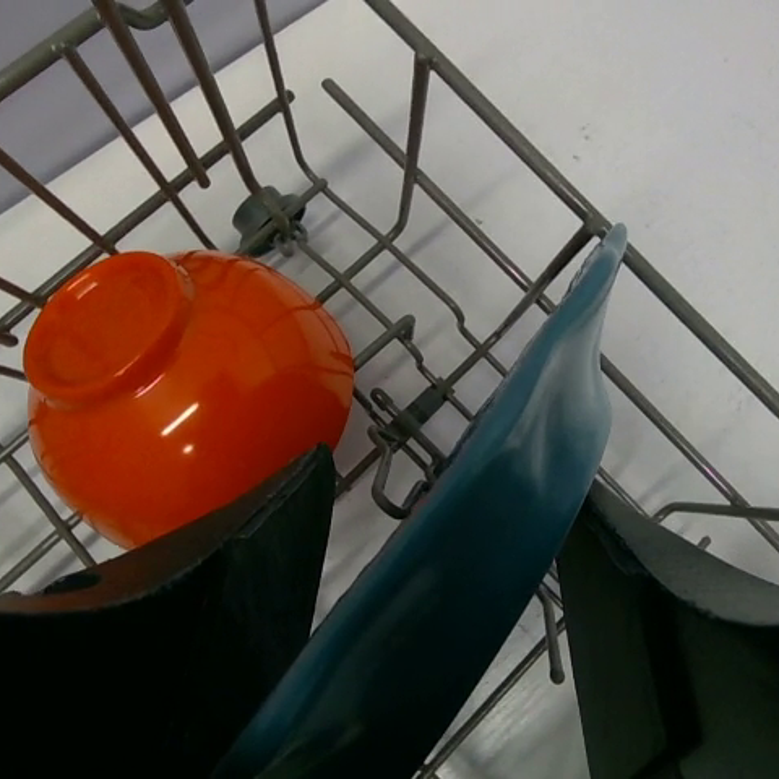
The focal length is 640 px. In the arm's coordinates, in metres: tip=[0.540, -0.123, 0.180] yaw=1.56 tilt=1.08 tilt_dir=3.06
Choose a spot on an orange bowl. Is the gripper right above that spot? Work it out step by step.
Orange bowl: at (189, 372)
Where the gripper would land: (441, 469)
Error right in the picture ≈ -0.070 m
Error up in the picture ≈ 0.029 m
Picture right, in the arm's axes = (cos(yaw), sin(yaw)) = (cos(1.56), sin(1.56)) = (0.011, 1.000)
Picture up, in the arm's axes = (-sin(yaw), cos(yaw)) = (-1.000, 0.011)
Move = error right × picture right + error up × picture up = -0.070 × (0.011, 1.000) + 0.029 × (-1.000, 0.011) = (-0.030, -0.070) m
New position = tip + move = (0.540, -0.123) + (-0.030, -0.070) = (0.510, -0.193) m
Distance to move = √((-0.030)² + (-0.070)²) = 0.076 m
Lined up (within 0.02 m)? 0.076 ≥ 0.02, so no
